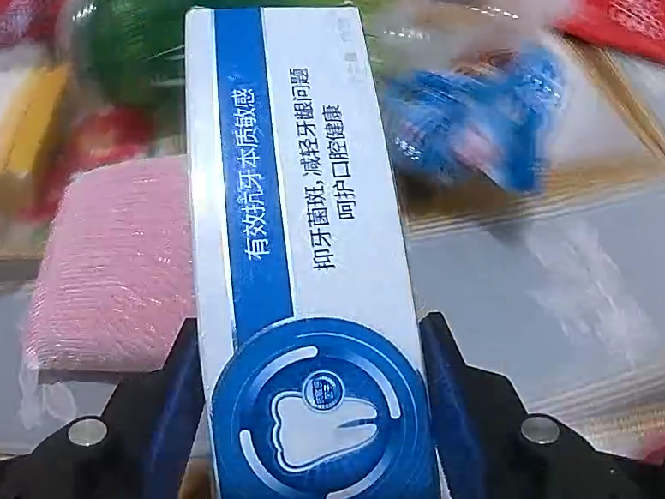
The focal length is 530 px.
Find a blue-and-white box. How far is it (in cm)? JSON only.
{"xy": [322, 451], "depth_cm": 9.6}
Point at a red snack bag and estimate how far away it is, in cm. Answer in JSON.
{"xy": [17, 9], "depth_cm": 24.1}
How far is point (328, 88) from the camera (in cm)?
12.4
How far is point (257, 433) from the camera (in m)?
0.10
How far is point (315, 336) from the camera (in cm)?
10.3
